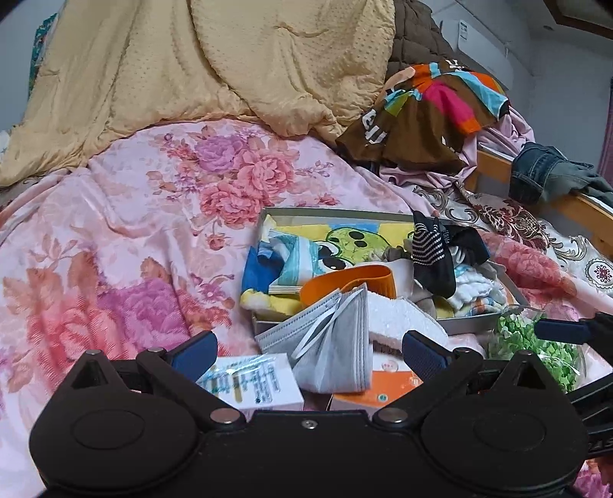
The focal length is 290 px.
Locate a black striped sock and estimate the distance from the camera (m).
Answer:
[433,253], 0.282 m

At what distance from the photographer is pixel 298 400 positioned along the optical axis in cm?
17.6

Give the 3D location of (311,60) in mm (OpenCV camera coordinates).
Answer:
(4, -686, 788)

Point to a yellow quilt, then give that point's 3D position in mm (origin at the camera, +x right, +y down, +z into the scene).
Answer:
(214, 64), at (-279, -582, 653)

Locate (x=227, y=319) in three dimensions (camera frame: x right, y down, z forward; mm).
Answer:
(-83, 56, 278)

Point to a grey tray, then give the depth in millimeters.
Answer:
(337,212), 473 millimeters

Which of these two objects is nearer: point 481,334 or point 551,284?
point 481,334

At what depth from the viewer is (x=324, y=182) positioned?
2.070ft

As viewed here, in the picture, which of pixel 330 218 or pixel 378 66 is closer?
pixel 330 218

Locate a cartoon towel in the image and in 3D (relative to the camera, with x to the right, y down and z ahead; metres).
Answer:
(345,237), at (0.056, -0.044, 0.460)

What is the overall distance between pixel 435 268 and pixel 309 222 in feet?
0.81

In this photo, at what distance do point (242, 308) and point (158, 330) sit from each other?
0.09 meters

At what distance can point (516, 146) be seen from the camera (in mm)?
581

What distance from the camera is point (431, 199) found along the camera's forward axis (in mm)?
587

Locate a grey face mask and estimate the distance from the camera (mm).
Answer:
(333, 345), 204 mm

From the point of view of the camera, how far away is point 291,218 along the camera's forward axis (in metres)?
0.47

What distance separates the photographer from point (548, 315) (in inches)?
10.00

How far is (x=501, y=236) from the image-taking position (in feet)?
1.37

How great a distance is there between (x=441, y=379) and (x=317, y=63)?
994 mm

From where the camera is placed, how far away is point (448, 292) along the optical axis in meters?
0.27

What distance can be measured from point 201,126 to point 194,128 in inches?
0.86

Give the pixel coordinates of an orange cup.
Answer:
[356,277]

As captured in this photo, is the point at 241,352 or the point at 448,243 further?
the point at 448,243
